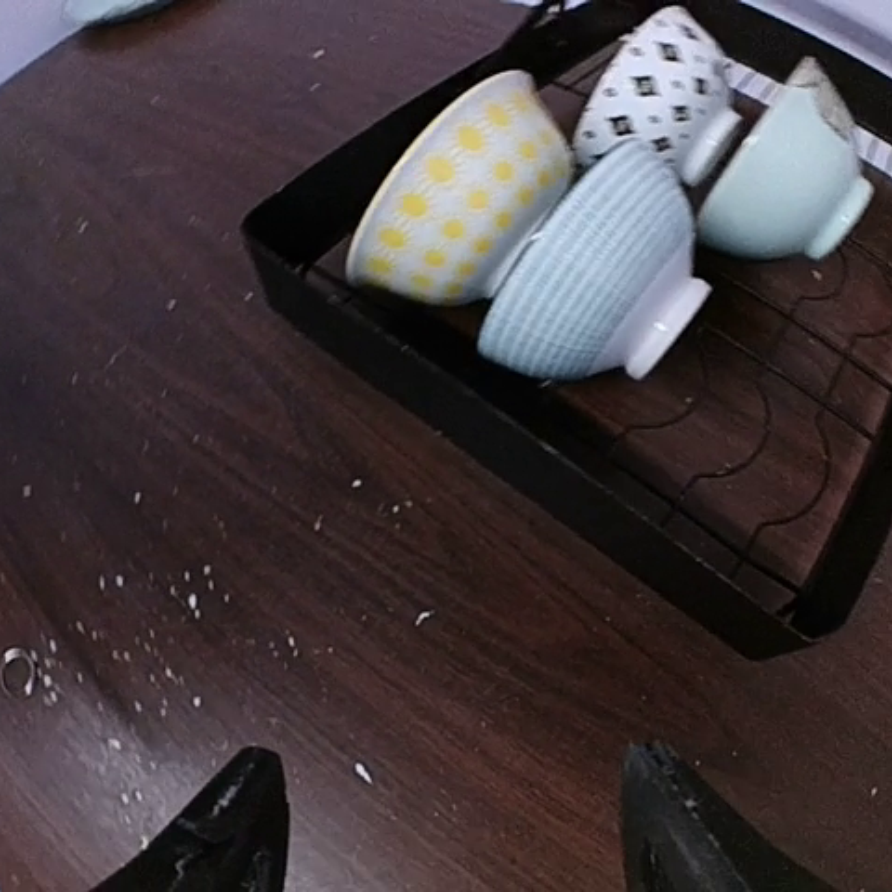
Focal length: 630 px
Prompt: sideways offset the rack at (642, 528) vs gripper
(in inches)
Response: right by 2.5 inches

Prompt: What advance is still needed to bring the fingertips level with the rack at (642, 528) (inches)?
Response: around 4.1 inches

